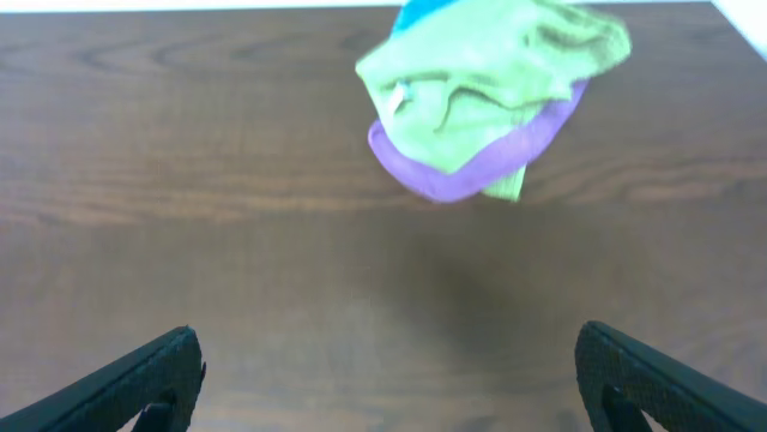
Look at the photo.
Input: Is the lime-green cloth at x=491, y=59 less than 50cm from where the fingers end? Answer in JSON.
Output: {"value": true}
